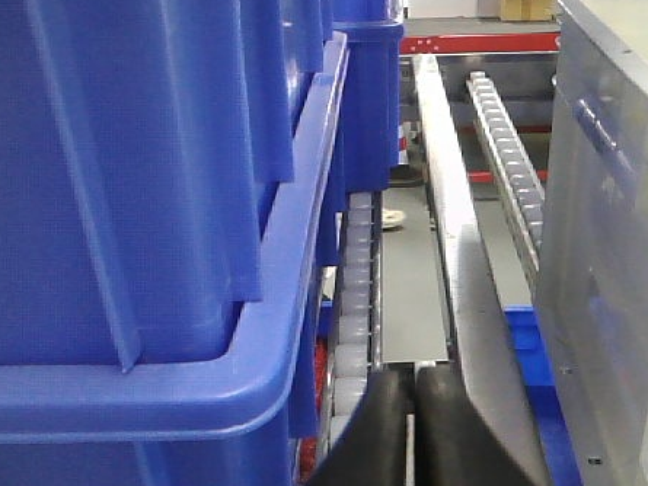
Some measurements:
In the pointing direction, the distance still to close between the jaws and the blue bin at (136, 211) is 8 cm.
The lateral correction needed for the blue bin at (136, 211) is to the left.
